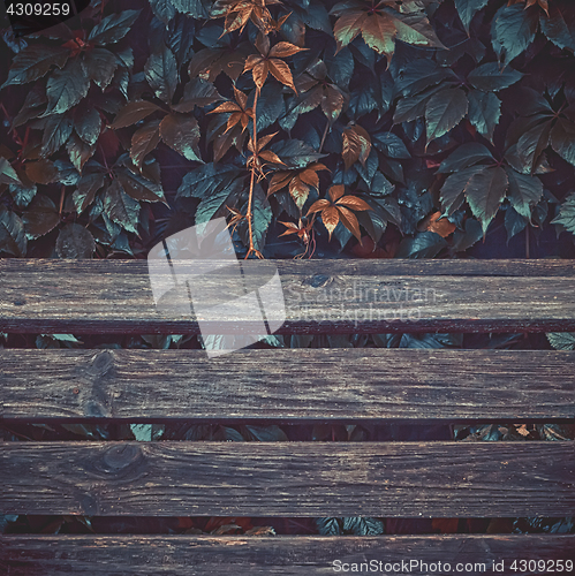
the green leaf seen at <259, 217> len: 9 cm.
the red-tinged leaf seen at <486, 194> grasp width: 5 cm.
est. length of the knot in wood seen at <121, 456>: 5 cm.
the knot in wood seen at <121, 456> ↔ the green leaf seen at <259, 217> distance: 35 cm.
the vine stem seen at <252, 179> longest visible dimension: 23 cm.
